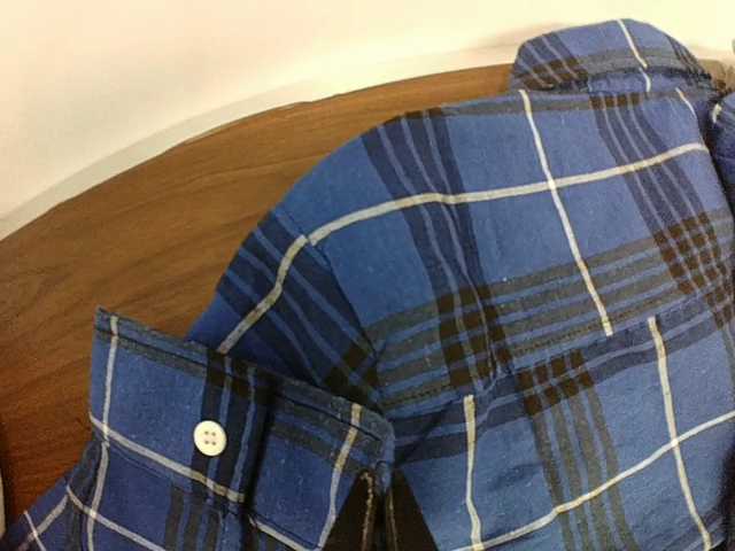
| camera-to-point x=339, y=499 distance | 4.3 inches. |
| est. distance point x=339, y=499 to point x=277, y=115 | 7.1 inches. |
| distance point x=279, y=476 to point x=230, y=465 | 0.7 inches. |
